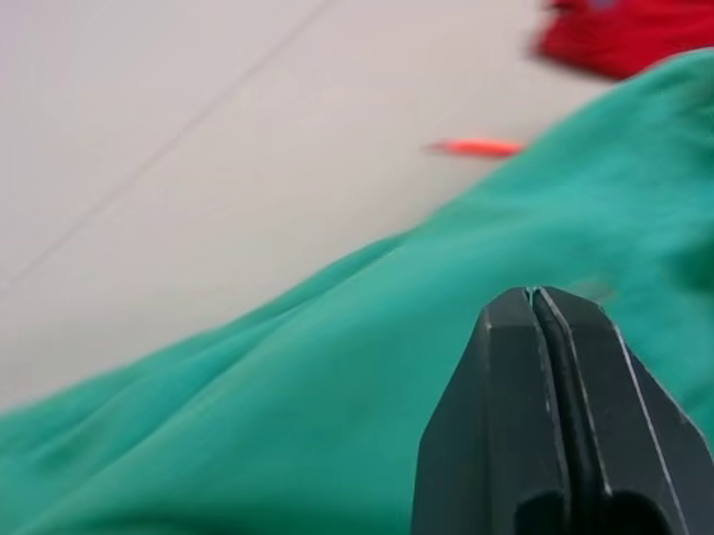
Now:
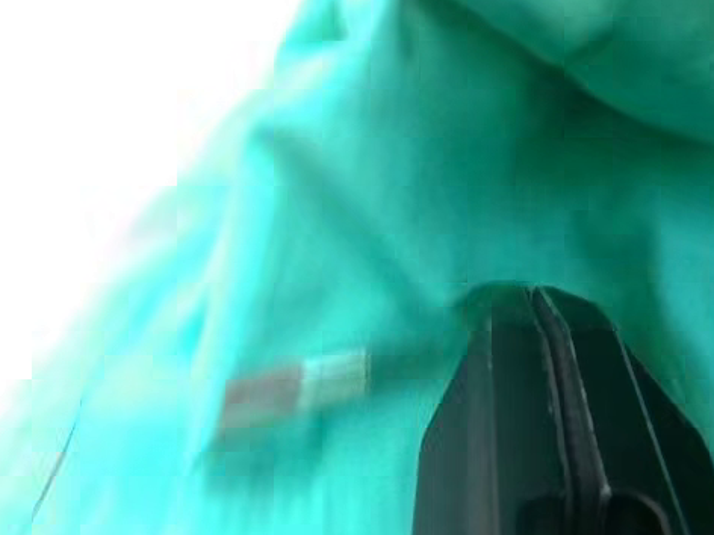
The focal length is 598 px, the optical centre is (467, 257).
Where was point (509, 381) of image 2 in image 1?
on the gripper
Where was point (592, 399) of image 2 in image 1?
on the gripper
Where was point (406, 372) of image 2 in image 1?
out of view
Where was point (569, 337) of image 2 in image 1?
on the gripper
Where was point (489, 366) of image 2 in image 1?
on the gripper
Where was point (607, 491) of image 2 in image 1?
on the gripper
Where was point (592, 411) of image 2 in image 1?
on the gripper
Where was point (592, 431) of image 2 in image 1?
on the gripper
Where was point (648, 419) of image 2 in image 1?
on the gripper
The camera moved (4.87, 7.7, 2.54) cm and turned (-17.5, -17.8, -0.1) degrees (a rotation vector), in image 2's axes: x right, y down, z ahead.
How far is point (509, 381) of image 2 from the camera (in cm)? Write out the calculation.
Match in image 1: it moves with the camera, so can't triangulate
Depth ≈ 6.8 cm
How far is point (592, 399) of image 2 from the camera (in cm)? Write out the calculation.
Match in image 1: it moves with the camera, so can't triangulate
Depth ≈ 6.5 cm
